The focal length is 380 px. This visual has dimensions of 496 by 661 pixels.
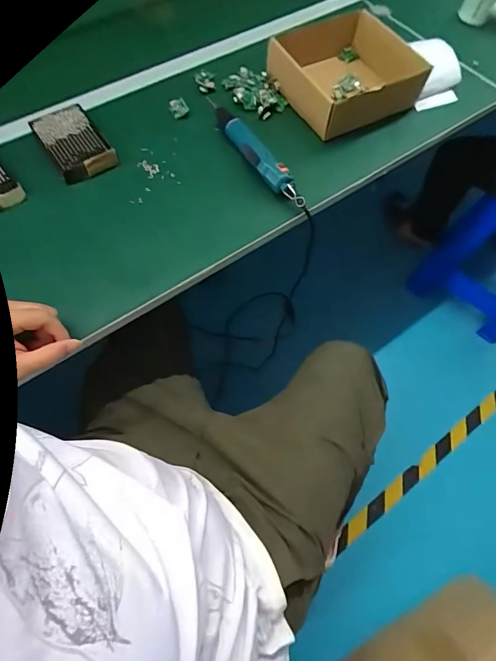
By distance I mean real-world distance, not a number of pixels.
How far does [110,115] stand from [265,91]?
27.2 centimetres

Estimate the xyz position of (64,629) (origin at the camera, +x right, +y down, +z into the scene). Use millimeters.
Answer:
(-97, 159, 201)

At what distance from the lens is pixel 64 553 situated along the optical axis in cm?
23.3

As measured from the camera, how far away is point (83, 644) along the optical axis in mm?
201

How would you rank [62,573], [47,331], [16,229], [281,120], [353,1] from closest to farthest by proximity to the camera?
[62,573], [47,331], [16,229], [281,120], [353,1]

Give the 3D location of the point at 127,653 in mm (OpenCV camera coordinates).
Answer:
(-69, 184, 216)

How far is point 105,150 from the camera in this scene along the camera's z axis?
57.4 cm

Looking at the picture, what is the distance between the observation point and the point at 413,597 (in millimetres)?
991

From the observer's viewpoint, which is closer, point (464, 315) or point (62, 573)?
point (62, 573)

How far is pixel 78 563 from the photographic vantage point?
0.231 m

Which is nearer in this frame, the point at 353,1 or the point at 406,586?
the point at 353,1

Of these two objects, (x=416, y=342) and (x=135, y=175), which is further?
(x=416, y=342)

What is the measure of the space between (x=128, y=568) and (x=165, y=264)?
0.454m

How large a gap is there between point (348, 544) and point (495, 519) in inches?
16.12

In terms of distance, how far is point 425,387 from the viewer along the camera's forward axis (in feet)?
4.085

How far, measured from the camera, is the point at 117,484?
34.4 cm

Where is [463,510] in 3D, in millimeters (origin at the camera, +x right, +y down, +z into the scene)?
(601, 501, 1055)

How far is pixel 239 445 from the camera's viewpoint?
558 millimetres

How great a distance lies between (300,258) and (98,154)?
1.953 ft

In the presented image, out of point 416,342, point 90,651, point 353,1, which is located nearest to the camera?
point 90,651

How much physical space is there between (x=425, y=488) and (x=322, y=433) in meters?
0.758

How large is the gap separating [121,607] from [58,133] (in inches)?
25.26

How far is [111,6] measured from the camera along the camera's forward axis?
627 mm
